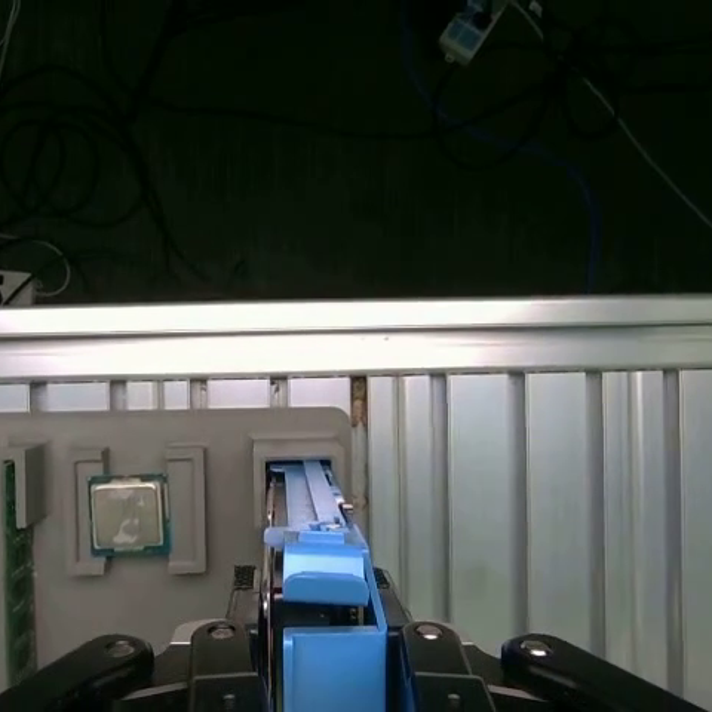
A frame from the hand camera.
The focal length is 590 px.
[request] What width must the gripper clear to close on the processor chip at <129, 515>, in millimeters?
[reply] 37
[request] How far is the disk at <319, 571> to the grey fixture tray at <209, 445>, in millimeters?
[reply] 160
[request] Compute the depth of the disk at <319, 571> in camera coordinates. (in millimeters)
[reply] 128
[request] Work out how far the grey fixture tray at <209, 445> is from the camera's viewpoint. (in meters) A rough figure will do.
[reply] 0.28
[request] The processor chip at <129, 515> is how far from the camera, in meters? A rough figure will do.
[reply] 0.27
